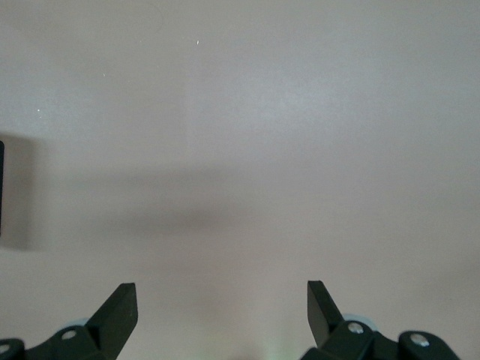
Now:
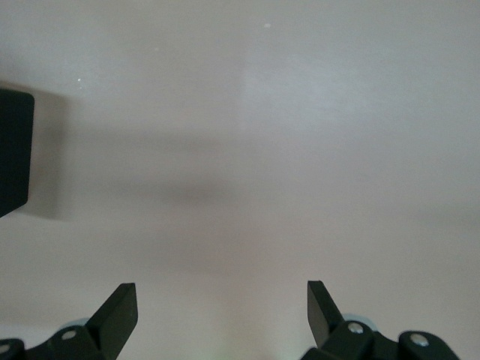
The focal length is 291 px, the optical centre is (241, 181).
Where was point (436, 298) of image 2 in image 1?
[393, 266]
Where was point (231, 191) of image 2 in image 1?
[188, 192]
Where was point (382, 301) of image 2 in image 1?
[345, 276]
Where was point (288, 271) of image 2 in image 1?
[252, 259]
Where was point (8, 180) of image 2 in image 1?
out of view
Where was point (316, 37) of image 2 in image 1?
[241, 45]
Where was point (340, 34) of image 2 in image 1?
[261, 40]
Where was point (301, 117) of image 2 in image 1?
[239, 116]
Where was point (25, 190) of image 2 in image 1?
out of view
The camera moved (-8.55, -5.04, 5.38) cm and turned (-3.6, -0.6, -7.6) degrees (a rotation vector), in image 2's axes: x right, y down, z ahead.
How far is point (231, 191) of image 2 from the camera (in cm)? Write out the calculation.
Match in image 1: (188, 192)
Lens distortion: small
Without the rotation = (188, 192) rotated by (3.6, 0.6, 7.6) degrees = (191, 167)
Disparity in x = 191 - 231 = -40 px
Pixels from centre = 191 - 241 = -50 px
Depth = (focal length × move right - pixels from centre × move ahead) / disparity = (291 × (-8.55) - (-50) × 5.38) / (-40) = (-2488.05 - (-269)) / (-40) = -2219.05 / (-40) = 55.5 cm
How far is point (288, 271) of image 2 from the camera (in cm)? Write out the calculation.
Match in image 1: (252, 259)
Lens distortion: small
Without the rotation = (252, 259) rotated by (3.6, 0.6, 7.6) degrees = (246, 241)
Disparity in x = 246 - 288 = -42 px
Pixels from centre = 246 - 241 = 5 px
Depth = (focal length × move right - pixels from centre × move ahead) / disparity = (291 × (-8.55) - 5 × 5.38) / (-42) = (-2488.05 - 26.9) / (-42) = -2514.95 / (-42) = 59.9 cm
